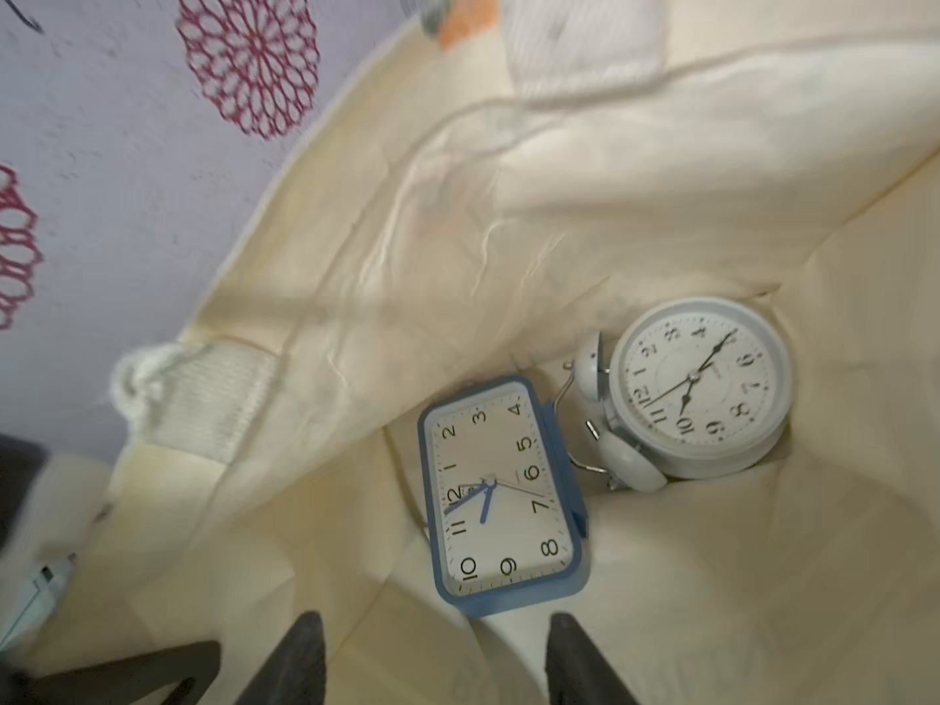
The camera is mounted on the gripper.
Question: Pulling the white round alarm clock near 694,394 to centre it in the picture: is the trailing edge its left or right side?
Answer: Right.

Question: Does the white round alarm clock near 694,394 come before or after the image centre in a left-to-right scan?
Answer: After.

